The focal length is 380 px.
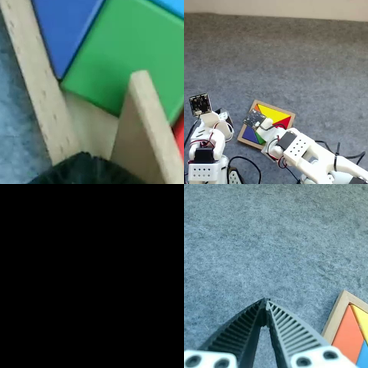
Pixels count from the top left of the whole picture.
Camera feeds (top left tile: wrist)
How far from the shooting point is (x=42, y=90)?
116 mm

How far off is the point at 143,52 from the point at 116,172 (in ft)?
0.118

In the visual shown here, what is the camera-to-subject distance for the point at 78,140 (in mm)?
126

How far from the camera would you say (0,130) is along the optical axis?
128mm

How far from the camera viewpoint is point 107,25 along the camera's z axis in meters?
0.109

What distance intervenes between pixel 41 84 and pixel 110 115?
25 mm

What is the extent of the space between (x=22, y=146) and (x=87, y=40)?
44 millimetres

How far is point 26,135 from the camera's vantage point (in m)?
0.128

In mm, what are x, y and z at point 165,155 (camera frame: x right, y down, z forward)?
(16, 14, 84)

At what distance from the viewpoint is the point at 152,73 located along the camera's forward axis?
0.110 meters

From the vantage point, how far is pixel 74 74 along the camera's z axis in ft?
0.370

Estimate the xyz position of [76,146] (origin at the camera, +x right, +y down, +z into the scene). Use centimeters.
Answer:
(-0.5, 1.7, 11.9)

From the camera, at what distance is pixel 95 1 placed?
10.8 centimetres

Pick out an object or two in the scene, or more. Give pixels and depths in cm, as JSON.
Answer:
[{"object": "green square", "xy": [138, 48], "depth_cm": 10.9}, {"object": "tray", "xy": [29, 57], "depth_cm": 11.4}]
